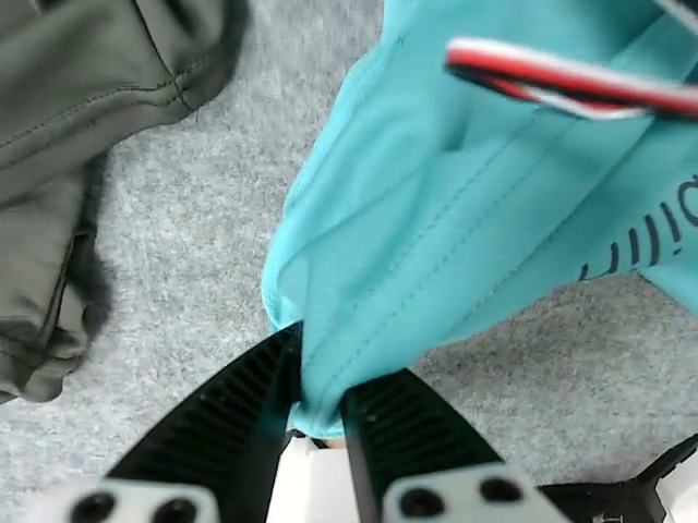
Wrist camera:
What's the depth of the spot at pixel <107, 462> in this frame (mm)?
284 mm
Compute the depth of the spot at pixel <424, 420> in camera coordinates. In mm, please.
94 mm
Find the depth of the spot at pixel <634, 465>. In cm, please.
27.7 cm
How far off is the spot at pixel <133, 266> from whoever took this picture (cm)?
22.6 cm
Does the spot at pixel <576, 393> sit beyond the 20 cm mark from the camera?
Yes
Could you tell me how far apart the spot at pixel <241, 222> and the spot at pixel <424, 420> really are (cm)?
14.2 cm
